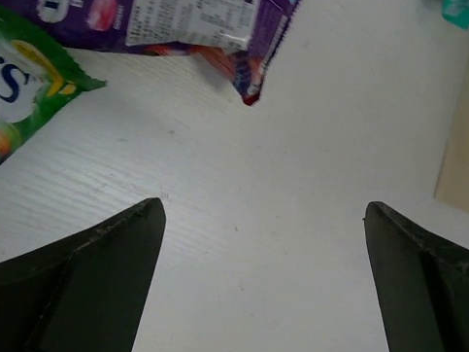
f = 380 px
Question: Distance from the jaw tips to the glossy green packet located at (x=27, y=78) along the approach axis?
Answer: Roughly 73mm ahead of the tips.

Question: The glossy green packet located at (x=27, y=78): left or right of the hand?
Answer: Left for the glossy green packet located at (x=27, y=78).

